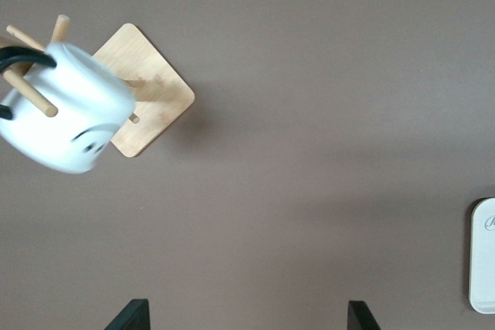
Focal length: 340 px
Where do I need to move, side to side and up and down, to be pointing at the black handle @ x=5, y=56? Answer in centimeters. Count right and up as positive.
Answer: -18.7, +15.4
How far is the cup @ x=95, y=102 displaced sideways from the gripper fingers? Answer in centimeters. Positive means right.
Answer: -13.9
Looking down the gripper's axis, how far ahead of the tips is the cup @ x=95, y=102? Answer in centimeters.
Answer: 13.2
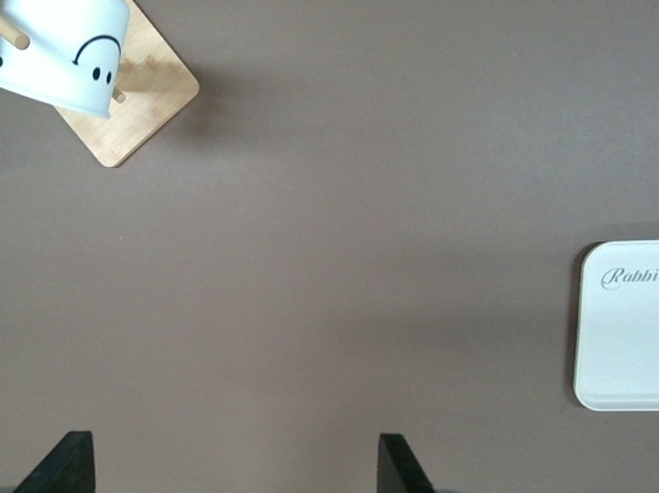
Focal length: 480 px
Where do I need to move, side to side and up and down, to be pointing at the cup @ x=72, y=19? Answer in centimeters. Positive means right and up.
Answer: -11.7, +21.6
Looking down the gripper's axis, how far ahead of the tips is the cup @ x=72, y=19? Answer in centimeters.
Answer: 16.7
